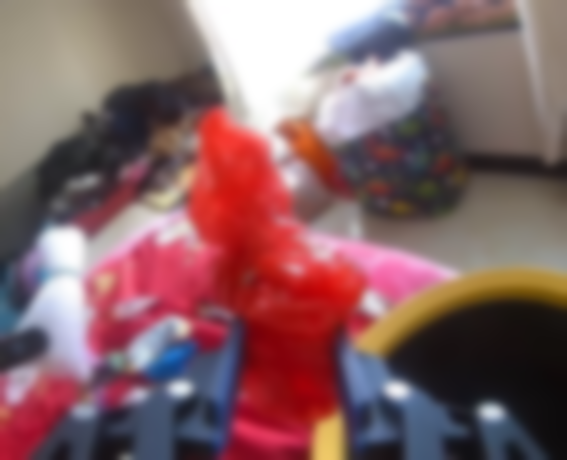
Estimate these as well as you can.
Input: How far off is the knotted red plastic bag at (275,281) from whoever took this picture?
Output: 11.4 cm
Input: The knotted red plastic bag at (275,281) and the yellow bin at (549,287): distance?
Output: 24.8 cm
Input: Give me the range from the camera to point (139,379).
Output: 33.5 cm
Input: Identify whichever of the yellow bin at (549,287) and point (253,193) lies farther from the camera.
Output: the yellow bin at (549,287)
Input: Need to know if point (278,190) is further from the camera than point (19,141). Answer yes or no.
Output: no
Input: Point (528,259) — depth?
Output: 82.1 cm
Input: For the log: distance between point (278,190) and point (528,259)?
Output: 104.8 cm
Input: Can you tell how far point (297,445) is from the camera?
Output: 22.5 cm
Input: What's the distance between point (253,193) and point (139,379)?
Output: 32.0 cm
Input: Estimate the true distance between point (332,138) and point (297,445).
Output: 110.9 cm
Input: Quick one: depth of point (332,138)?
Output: 118.6 cm
